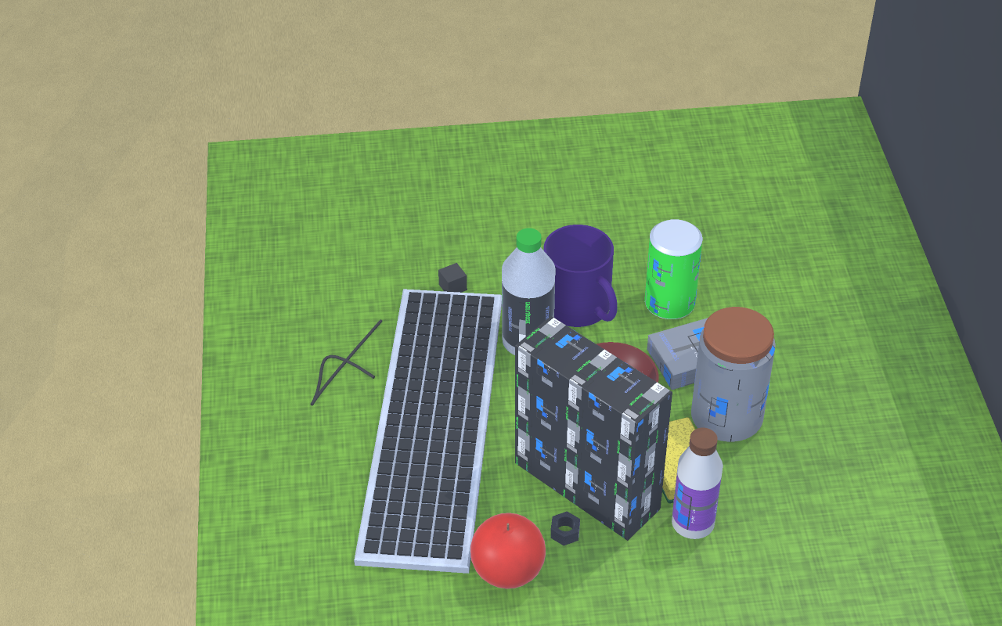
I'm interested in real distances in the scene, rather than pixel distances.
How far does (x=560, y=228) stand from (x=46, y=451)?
138.6 cm

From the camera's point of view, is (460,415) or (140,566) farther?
(140,566)

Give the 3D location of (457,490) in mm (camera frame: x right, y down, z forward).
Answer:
(-51, 207, 1952)

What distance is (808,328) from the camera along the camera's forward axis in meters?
2.154

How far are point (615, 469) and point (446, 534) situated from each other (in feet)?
0.695

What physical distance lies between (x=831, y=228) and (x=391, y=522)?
0.770 m

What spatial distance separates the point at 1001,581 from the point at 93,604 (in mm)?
1620

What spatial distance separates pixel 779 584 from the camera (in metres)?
1.878

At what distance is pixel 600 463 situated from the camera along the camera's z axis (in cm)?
186.7

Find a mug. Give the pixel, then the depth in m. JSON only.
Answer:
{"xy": [583, 288], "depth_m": 2.108}

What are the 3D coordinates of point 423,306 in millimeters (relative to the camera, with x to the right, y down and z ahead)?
(-100, -9, 2161)

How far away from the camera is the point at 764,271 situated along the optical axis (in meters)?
2.227

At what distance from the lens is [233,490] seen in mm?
1975

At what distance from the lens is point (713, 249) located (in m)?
2.258

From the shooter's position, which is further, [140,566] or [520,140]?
[140,566]

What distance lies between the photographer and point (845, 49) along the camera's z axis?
155.82 inches

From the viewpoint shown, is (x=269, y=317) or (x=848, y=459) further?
(x=269, y=317)

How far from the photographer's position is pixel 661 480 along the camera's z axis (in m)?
1.910
